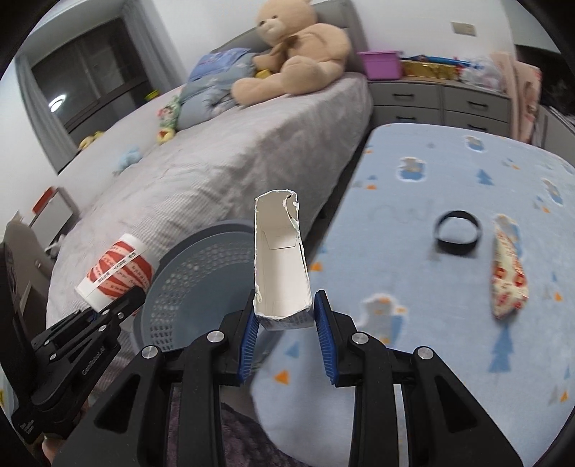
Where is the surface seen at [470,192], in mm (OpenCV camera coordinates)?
(290, -77, 256)

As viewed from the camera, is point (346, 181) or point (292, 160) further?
point (346, 181)

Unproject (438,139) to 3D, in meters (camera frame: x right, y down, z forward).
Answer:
(0.344, -0.232, 0.379)

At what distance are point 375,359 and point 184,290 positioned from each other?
1.300 ft

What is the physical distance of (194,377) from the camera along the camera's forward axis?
0.176 ft

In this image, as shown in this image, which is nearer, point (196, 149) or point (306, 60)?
point (196, 149)

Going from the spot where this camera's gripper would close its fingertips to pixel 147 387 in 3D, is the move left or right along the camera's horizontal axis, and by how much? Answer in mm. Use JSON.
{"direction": "left", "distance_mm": 45}

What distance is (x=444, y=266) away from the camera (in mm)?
204

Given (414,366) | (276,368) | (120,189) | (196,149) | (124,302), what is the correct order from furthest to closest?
(120,189), (196,149), (276,368), (124,302), (414,366)

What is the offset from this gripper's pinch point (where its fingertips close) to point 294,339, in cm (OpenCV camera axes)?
(0.6, 6.5, 8.1)

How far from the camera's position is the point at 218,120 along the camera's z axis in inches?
39.39

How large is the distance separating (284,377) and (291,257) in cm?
14.4

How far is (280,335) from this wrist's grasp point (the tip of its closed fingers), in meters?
0.110

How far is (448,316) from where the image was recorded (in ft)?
0.547

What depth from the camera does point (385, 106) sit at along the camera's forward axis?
1.070m

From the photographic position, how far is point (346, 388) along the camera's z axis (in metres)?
0.160

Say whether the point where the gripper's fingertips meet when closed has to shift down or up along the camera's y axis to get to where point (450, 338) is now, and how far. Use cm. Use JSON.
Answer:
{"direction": "down", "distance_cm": 5.6}

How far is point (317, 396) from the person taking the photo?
163 millimetres

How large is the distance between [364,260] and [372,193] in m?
0.131

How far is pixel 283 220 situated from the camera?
0.420 feet

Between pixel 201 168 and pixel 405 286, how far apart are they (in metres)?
0.480

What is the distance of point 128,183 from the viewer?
80.1cm

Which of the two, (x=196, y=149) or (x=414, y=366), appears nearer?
(x=414, y=366)

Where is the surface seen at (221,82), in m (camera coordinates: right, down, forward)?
(-0.444, -1.054, 1.145)

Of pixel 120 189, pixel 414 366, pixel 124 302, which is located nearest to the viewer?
pixel 414 366

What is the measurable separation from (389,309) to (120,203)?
0.814 metres

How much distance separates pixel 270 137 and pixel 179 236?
367 mm
